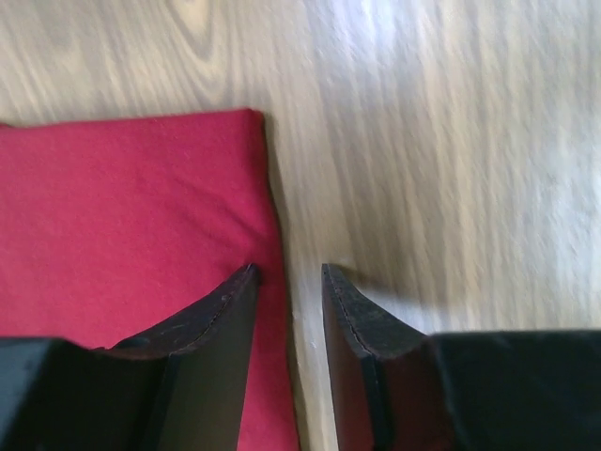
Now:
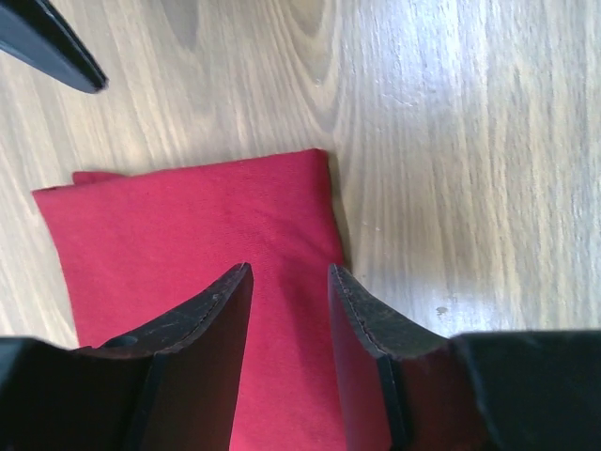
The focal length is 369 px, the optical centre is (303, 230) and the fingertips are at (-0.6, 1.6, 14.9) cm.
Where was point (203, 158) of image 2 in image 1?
[75, 108]
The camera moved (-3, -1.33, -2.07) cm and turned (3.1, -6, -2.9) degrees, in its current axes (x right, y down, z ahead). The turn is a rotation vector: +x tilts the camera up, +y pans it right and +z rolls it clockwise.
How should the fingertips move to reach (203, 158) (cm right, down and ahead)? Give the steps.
Same point in image 1: (75, 108)
Lens distortion: small
With the camera's turn undone = (75, 108) rotated by (-3.1, 6, 2.9) degrees = (134, 126)
Disparity in x = 134 − 203 = -69 px
Pixels from centre = 134 − 303 = -169 px
Depth = (focal length × move right − pixels from centre × move ahead) ÷ disparity = (369 × (-3) − (-169) × (-2.07)) ÷ (-69) = (-1107 − 349.83) ÷ (-69) = -1456.83 ÷ (-69) = 21.1 cm
Right of the camera = (x − centre x) × depth ÷ focal length = (203 − 303) × 21.1 ÷ 369 = -5.7 cm
Down from the camera = (y − centre y) × depth ÷ focal length = (158 − 230) × 21.1 ÷ 369 = -4.1 cm
From the fingertips = (right, down, depth) − fingertips = (-5.7, -4.1, 21.1) − (-0.6, 1.6, 14.9) = (-5.1, -5.7, 6.2) cm
Is that point where the fingertips would close? no
